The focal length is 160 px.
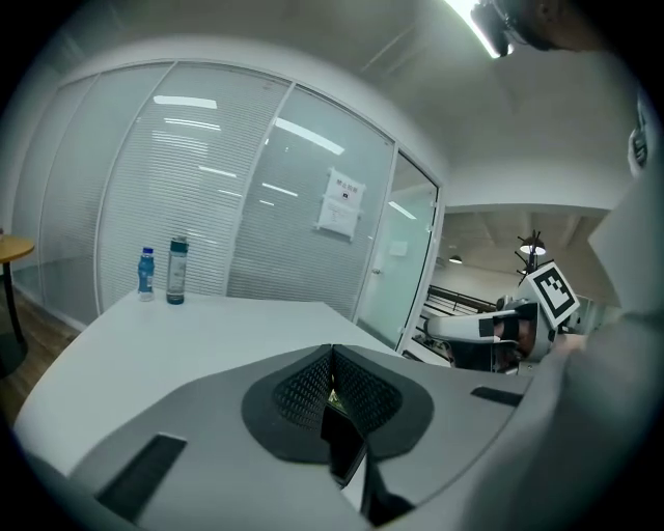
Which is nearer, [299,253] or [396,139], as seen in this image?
[299,253]

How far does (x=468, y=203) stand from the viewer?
1.594 metres

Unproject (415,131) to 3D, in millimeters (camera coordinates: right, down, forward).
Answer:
(1025, -1684, 1436)

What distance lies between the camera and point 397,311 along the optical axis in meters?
1.969

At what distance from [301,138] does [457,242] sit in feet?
17.752

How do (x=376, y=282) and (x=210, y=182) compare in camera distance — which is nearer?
(x=210, y=182)

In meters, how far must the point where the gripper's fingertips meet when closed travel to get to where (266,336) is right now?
0.471

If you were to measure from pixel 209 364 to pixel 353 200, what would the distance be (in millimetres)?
1304

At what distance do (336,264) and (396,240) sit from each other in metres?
1.276

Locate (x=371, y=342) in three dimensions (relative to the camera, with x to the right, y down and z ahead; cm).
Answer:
(16.5, 31.9, 60.9)

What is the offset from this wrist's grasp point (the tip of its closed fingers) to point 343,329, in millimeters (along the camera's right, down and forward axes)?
(44, 232, 575)

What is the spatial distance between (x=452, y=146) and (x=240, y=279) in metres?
3.397

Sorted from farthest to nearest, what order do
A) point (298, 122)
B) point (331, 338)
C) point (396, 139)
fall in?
point (396, 139) > point (298, 122) > point (331, 338)

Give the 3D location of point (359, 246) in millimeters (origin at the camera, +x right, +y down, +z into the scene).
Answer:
(232, -178, 1327)

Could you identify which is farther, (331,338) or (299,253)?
(299,253)

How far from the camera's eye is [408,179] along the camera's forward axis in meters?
1.705

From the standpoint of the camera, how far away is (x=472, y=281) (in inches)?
162.18

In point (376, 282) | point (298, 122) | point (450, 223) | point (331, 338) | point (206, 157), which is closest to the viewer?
point (331, 338)

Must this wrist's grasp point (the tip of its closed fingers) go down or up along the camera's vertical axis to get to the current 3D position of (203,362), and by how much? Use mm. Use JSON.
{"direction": "down", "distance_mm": 176}

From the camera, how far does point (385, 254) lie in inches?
87.42

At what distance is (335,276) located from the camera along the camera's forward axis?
127.3 cm

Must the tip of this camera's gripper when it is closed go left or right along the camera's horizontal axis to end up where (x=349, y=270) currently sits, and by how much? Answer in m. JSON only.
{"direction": "right", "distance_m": 0.132}

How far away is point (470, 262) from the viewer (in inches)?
165.25

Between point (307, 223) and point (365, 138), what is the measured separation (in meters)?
0.996

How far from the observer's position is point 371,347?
56.7 cm

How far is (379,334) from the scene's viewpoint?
6.846ft

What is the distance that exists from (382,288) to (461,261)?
13.719 ft
